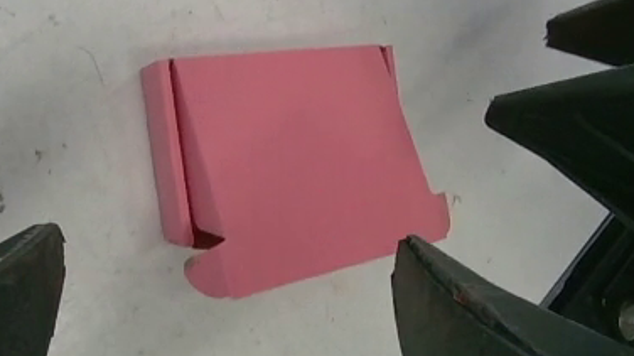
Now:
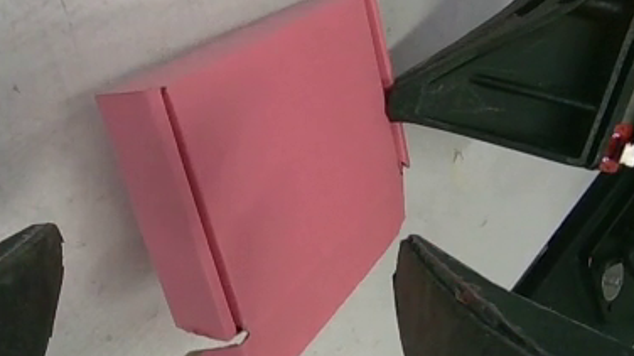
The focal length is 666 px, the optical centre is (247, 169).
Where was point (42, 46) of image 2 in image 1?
[85, 112]
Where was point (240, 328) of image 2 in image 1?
moved
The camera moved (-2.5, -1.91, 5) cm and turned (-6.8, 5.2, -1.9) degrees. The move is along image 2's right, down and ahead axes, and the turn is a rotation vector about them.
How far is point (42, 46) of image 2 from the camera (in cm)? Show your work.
Same point in image 1: (85, 112)
Lens distortion: small
Without the rotation = (85, 112) rotated by (6.8, -5.2, 1.9) degrees = (19, 22)
Parallax in y = 22 − 46 = -24 px
Pixels from centre = 22 − 169 = -147 px
Depth = (focal length × move down − pixels from centre × move ahead) ÷ parallax = (666 × (-1.91) − (-147) × 5) ÷ (-24) = (-1272.06 − (-735)) ÷ (-24) = -537.06 ÷ (-24) = 22.4 cm
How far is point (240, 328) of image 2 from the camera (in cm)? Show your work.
Same point in image 1: it moved, so can't triangulate
Depth by eye ≈ 19.7 cm
